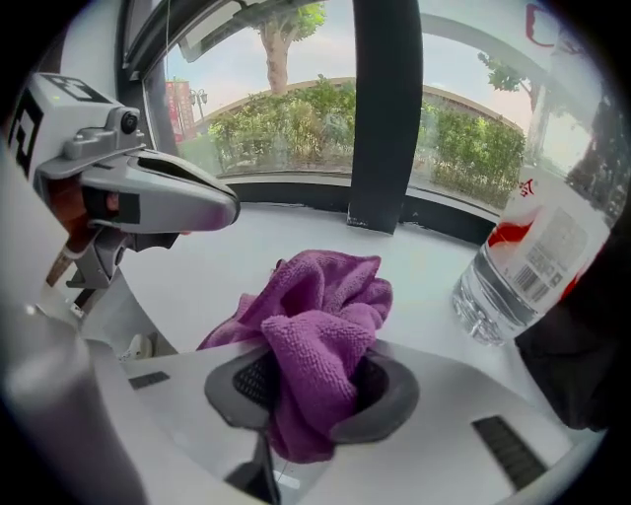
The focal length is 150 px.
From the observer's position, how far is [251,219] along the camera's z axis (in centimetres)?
27.1

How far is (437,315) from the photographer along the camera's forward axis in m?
0.118

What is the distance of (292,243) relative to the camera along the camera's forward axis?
0.690 feet

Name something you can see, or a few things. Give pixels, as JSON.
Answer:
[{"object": "crumpled purple microfibre cloth", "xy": [320, 325]}]

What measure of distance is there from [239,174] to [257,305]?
1.466 ft

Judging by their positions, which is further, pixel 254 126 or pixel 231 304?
pixel 254 126

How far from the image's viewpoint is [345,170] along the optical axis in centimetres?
29.2

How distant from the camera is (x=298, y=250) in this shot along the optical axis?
0.199m

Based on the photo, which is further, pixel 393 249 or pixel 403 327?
pixel 393 249

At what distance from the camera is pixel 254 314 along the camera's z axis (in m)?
0.085

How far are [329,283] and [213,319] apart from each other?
0.419ft

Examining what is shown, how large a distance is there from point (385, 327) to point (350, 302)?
55 mm

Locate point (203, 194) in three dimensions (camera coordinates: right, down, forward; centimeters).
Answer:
(-6.7, -3.6, 7.3)

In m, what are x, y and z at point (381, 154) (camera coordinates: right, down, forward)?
(0.078, -0.123, 0.151)

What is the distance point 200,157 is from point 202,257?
18.09 inches

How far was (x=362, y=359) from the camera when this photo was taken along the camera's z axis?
0.061 metres

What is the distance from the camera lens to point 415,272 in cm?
15.9

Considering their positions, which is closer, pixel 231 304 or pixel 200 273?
pixel 231 304
